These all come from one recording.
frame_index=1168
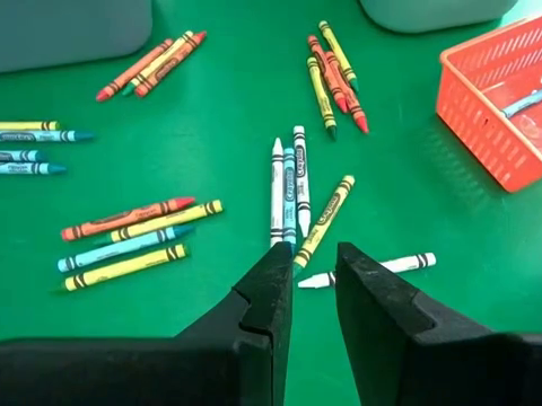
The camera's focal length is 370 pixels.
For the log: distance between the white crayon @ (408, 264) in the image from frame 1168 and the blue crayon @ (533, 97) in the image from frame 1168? 18.9cm
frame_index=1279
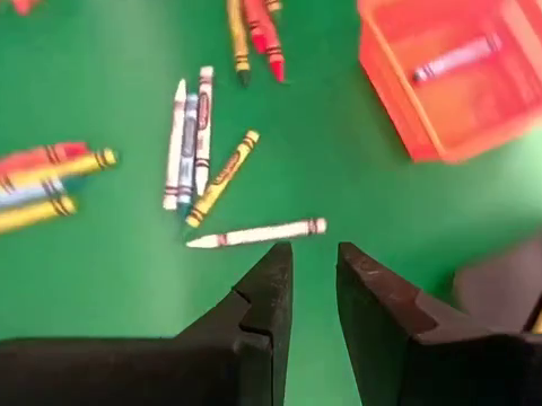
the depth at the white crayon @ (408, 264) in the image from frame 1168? 23.9cm
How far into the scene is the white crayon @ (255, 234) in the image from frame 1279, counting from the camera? 25.2cm
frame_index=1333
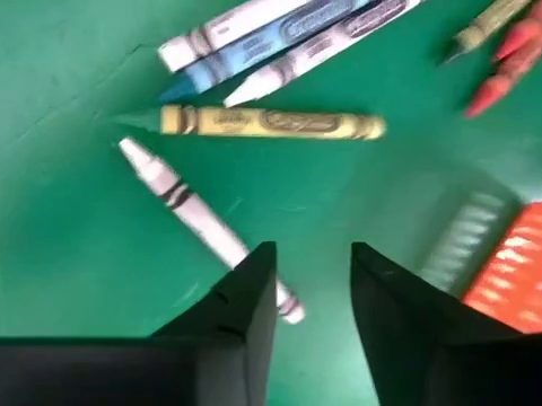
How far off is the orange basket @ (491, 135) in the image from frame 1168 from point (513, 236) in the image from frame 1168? 7.3cm
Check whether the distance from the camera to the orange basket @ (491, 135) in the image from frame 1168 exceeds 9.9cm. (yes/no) yes
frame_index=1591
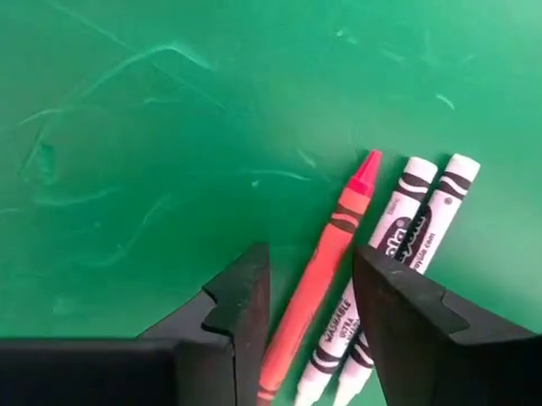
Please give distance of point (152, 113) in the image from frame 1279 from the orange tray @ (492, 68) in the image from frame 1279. 26.5cm
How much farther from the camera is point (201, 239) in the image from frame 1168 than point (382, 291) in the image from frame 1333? 17.9cm
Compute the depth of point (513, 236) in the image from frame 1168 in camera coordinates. 25.1cm
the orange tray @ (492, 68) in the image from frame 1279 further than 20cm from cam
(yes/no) yes
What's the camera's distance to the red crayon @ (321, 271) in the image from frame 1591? 11.2cm
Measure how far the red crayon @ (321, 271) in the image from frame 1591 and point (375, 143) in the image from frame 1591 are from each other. 4.3cm
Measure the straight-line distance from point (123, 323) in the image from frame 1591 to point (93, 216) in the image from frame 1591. 3.4cm
